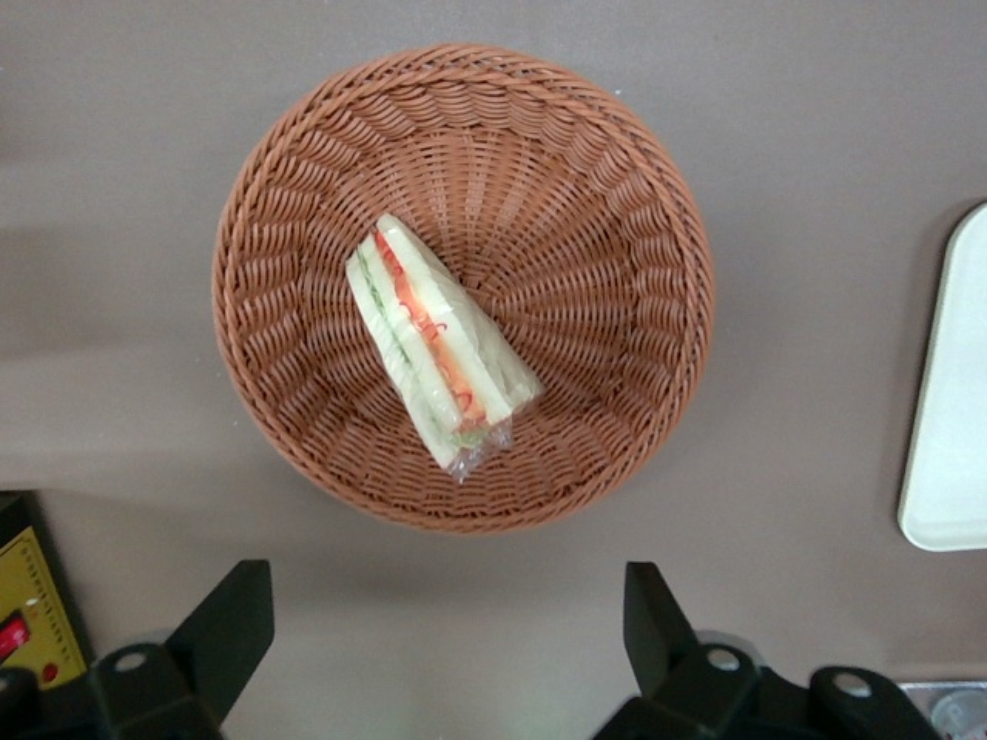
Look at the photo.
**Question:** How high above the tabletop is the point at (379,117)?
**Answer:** Its height is 35 mm.

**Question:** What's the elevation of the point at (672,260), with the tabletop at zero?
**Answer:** It's 48 mm up.

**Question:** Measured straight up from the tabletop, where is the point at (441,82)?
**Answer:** Its height is 51 mm.

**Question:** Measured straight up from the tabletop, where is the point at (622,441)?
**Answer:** It's 45 mm up.

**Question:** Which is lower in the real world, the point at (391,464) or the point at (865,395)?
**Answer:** It's the point at (865,395).

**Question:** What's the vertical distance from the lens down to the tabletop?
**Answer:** The camera is at 391 mm.

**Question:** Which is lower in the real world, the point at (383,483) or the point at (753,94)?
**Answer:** The point at (753,94) is lower.

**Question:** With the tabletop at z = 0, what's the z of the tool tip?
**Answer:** I'd estimate 259 mm.

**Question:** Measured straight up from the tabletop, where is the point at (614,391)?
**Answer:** It's 18 mm up.

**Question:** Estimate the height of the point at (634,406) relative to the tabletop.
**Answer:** It's 38 mm up.

